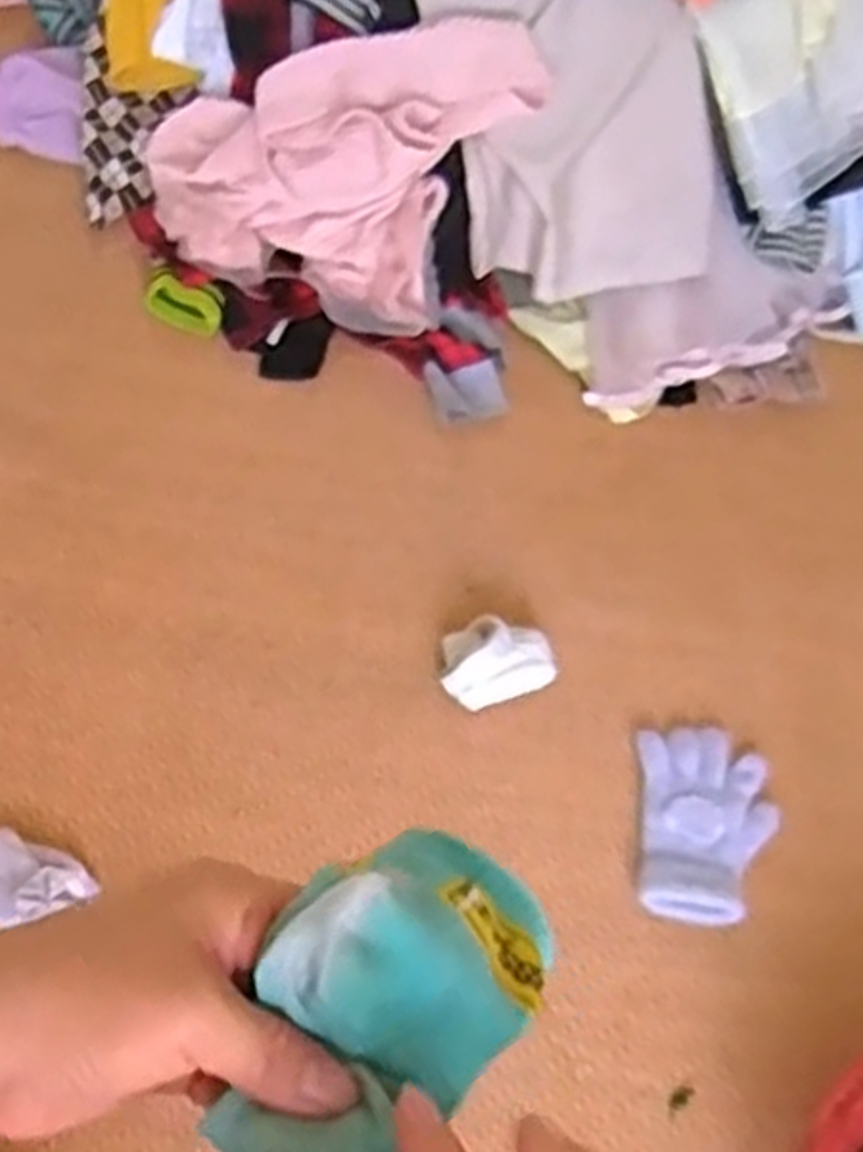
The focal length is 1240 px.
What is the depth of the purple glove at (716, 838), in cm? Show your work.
Edge pixels: (707, 725), (707, 927)
Physical size ≈ 14.6 cm
Apparent size = 927 - 725 = 202 px
Distance = focal length · physical size / apparent size = 1240 · 14.6 / 202 = 89.6 cm
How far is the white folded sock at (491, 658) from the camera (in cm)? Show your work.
Edge pixels: (441, 664), (557, 664)
Physical size ≈ 8.8 cm
Apparent size = 557 - 441 = 116 px
Distance = focal length · physical size / apparent size = 1240 · 8.8 / 116 = 94.1 cm
